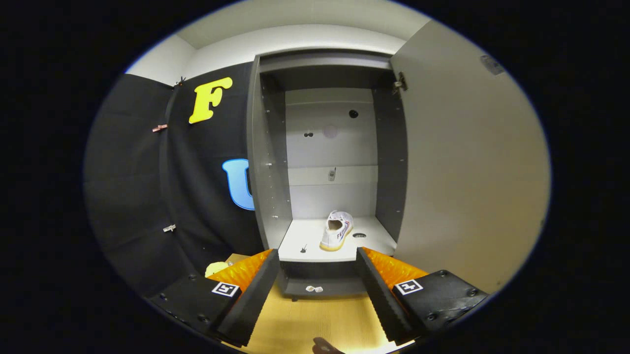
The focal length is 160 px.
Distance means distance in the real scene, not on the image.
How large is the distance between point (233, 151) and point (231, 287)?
0.694 metres

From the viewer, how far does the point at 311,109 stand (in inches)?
21.31

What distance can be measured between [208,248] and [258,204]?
70.8 cm

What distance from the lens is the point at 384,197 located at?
523 mm

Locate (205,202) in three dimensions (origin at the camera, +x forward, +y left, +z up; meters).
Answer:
(0.641, 0.552, -0.105)

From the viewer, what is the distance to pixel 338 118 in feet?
1.795

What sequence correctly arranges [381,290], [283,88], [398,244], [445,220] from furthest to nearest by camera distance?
1. [283,88]
2. [398,244]
3. [445,220]
4. [381,290]

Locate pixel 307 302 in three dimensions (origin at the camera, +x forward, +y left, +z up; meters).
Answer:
(0.436, 0.043, -0.505)

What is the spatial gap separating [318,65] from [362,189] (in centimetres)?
50.6

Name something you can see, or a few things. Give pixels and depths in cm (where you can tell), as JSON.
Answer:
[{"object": "wooden floor", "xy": [315, 324]}, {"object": "grey shoe cabinet", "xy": [268, 162], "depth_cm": 39.5}, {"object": "white shoe", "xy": [337, 230]}]

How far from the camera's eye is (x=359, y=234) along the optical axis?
1.588ft

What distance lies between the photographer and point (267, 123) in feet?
1.236

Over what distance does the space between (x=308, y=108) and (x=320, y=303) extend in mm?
836

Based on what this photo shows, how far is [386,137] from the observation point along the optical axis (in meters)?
0.456

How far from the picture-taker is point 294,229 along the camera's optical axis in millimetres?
530

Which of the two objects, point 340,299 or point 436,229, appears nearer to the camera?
point 436,229

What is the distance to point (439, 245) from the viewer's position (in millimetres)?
205

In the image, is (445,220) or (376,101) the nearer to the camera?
(445,220)
